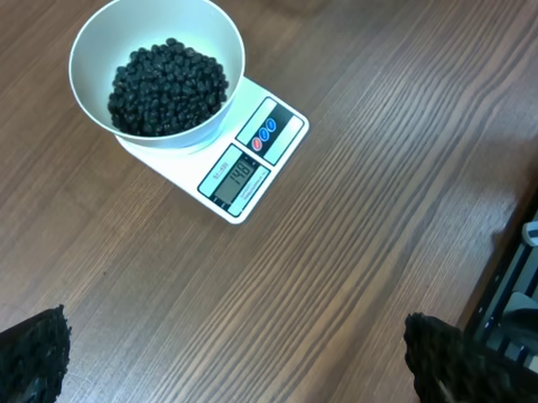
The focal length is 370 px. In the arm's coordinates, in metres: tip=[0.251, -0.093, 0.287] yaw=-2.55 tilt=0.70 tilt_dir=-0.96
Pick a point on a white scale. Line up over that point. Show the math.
White scale: pixel (225, 169)
Spot straight below the gripper: (250, 303)
Error right in the picture: about -0.028 m
Error up in the picture: about 0.143 m
Picture right, in the arm's axes = (cos(yaw), sin(yaw)) = (cos(-2.55), sin(-2.55)) = (-0.830, -0.558)
Picture up, in the arm's axes = (-sin(yaw), cos(yaw)) = (0.558, -0.830)
Move = error right * picture right + error up * picture up = -0.028 * (-0.830, -0.558) + 0.143 * (0.558, -0.830) = (0.103, -0.103) m
Goal = tip + move = (0.251, -0.093) + (0.103, -0.103) = (0.354, -0.196) m
Distance to move = sqrt(0.103^2 + (-0.103)^2) = 0.146 m
Lined up before the move (within 0.02 m)? 0.146 >= 0.02, so no
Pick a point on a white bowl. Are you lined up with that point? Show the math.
White bowl: pixel (133, 24)
Spot straight below the gripper: (250, 303)
Error right in the picture: about -0.127 m
Error up in the picture: about 0.289 m
Picture right, in the arm's axes = (cos(yaw), sin(yaw)) = (cos(-2.55), sin(-2.55)) = (-0.830, -0.558)
Picture up, in the arm's axes = (-sin(yaw), cos(yaw)) = (0.558, -0.830)
Move = error right * picture right + error up * picture up = -0.127 * (-0.830, -0.558) + 0.289 * (0.558, -0.830) = (0.267, -0.169) m
Goal = tip + move = (0.251, -0.093) + (0.267, -0.169) = (0.518, -0.262) m
Distance to move = sqrt(0.267^2 + (-0.169)^2) = 0.316 m
Lined up (within 0.02 m)? 0.316 >= 0.02, so no
